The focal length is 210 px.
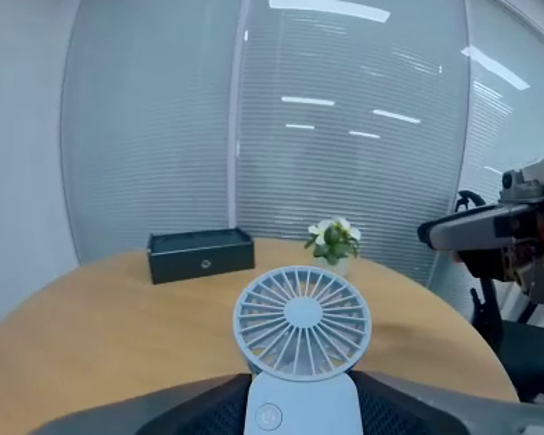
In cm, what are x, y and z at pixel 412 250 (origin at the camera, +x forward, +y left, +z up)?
(93.6, -72.8, -14.9)

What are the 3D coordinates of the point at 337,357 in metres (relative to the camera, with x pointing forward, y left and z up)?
(0.080, -0.029, -0.065)

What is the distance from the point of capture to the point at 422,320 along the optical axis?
0.308 meters

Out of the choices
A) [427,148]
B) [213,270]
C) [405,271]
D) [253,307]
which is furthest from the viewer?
[405,271]

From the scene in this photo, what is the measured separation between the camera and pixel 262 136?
3.052 ft

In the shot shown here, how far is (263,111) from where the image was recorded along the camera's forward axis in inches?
35.78

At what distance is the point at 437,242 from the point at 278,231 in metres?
0.849

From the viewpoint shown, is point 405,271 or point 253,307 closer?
point 253,307

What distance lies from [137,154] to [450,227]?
1229 millimetres

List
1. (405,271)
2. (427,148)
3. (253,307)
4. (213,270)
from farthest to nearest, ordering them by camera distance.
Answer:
(405,271)
(427,148)
(213,270)
(253,307)

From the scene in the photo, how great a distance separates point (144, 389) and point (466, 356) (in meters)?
0.477

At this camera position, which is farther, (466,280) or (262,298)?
(466,280)

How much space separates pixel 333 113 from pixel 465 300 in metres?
1.366

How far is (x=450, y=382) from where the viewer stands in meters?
0.162

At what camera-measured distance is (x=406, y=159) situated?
86.7cm

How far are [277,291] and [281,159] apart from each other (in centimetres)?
88.6

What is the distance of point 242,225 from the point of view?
1015 millimetres

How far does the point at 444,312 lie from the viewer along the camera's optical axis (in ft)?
1.086

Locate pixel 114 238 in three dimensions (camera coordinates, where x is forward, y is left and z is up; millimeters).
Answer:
(1100, 909, -81)

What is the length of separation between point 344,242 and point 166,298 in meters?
0.390

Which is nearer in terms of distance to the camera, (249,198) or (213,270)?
(213,270)

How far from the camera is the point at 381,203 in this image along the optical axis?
0.918m

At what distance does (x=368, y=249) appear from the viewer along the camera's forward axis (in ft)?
3.157
